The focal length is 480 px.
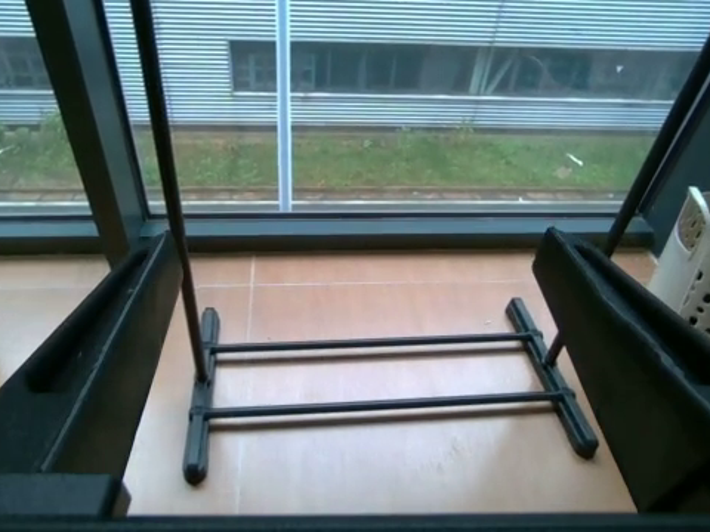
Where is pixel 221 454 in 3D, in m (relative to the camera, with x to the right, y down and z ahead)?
(-0.089, 0.125, 0.312)

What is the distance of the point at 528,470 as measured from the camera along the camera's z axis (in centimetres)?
32.8

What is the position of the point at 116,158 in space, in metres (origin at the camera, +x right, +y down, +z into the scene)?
(-0.182, -0.082, 0.355)

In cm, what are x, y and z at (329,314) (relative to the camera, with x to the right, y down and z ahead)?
(-2.3, 4.1, 41.0)

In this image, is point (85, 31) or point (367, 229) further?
point (367, 229)

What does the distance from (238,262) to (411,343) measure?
0.581 ft

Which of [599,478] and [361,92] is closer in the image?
[599,478]

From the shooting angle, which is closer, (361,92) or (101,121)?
(101,121)

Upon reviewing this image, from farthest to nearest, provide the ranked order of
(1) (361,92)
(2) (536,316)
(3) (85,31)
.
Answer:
(1) (361,92) > (2) (536,316) > (3) (85,31)

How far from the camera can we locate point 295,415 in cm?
34.0

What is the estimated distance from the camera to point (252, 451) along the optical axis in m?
0.316

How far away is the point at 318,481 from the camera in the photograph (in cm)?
30.7

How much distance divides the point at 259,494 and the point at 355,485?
61 millimetres

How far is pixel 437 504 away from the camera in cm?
30.6

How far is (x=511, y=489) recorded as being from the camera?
316 millimetres

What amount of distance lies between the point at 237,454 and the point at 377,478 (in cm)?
9.4

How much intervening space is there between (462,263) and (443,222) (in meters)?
0.053

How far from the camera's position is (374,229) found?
0.478 metres

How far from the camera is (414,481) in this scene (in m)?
0.315

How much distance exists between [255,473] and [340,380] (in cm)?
9.2

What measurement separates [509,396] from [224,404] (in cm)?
20.9

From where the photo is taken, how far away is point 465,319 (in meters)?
0.422

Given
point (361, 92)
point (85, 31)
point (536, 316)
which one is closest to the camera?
point (85, 31)
